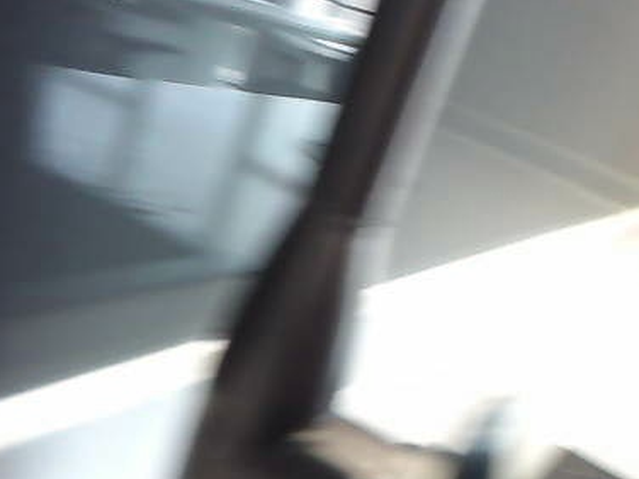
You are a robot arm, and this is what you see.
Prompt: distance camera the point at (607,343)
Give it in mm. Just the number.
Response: 615

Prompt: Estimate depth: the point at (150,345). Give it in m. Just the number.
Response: 0.289

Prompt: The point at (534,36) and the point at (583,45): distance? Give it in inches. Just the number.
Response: 4.0

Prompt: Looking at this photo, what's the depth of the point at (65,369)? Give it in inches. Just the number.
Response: 10.2

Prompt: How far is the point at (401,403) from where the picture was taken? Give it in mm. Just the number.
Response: 417

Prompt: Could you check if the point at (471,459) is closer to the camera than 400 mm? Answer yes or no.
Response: yes

